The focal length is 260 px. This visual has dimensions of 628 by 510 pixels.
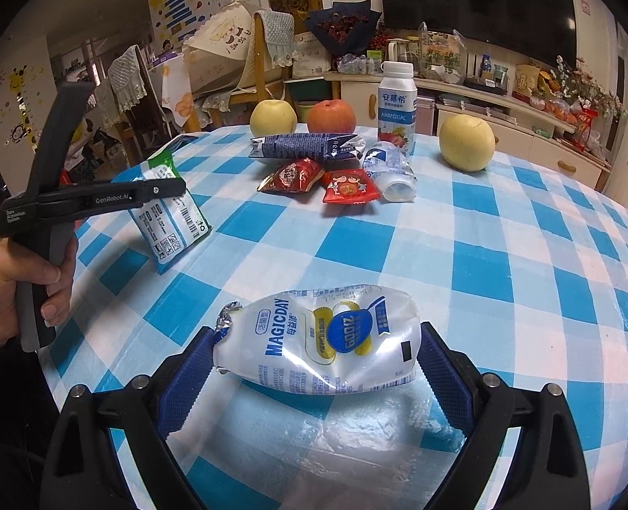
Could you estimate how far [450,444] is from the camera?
9.7 centimetres

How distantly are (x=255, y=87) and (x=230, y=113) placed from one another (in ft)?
1.303

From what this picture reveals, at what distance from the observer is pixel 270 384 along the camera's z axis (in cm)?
9.6

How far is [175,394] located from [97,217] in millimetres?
437

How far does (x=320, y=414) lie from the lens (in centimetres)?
12.2

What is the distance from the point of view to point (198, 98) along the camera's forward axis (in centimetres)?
128.5

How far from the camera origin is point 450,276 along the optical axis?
6.99 inches

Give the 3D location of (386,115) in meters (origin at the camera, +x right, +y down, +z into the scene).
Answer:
(0.094, -0.183, 0.290)

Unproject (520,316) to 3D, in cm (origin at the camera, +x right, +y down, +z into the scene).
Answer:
(15.4, 4.6, 14.1)

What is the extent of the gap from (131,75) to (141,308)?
1458mm

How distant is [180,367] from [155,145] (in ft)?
6.199

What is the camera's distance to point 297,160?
0.273m

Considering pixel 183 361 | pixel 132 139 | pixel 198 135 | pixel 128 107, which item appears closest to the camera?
pixel 183 361

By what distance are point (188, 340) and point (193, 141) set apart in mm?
504

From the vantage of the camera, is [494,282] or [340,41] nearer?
[494,282]

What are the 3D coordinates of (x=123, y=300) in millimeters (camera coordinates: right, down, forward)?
(-185, 43, 194)

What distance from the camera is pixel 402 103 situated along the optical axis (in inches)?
10.51

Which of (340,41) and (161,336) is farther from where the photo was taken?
(340,41)

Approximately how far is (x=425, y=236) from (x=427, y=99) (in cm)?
122.0

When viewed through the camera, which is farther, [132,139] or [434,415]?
[132,139]

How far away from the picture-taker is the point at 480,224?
0.214m

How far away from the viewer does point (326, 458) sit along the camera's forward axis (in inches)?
4.09

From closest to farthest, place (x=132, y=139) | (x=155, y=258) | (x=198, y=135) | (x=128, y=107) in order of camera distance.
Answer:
1. (x=155, y=258)
2. (x=198, y=135)
3. (x=128, y=107)
4. (x=132, y=139)
